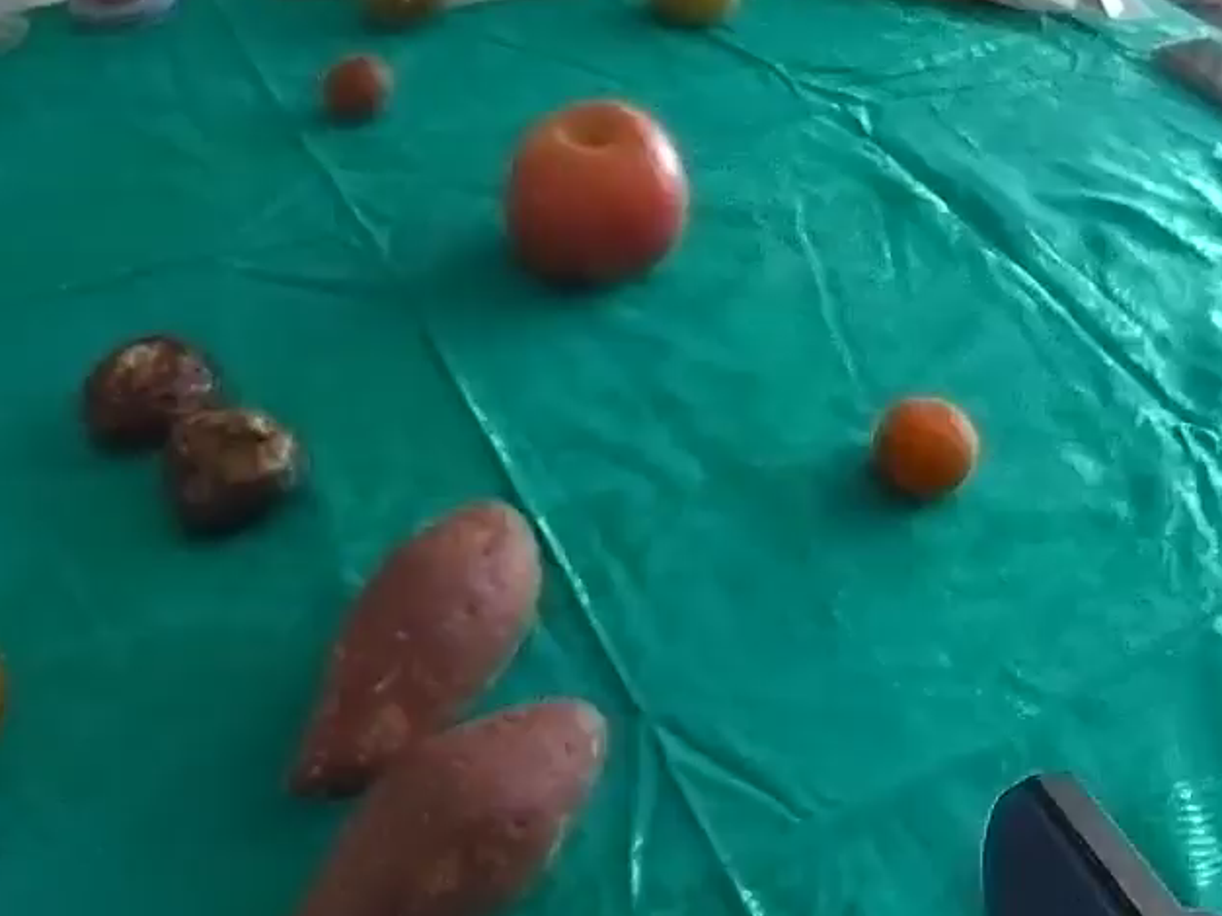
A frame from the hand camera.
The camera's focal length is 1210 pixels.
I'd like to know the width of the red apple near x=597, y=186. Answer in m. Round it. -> About 0.06 m.
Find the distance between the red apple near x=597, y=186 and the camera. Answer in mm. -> About 401 mm.
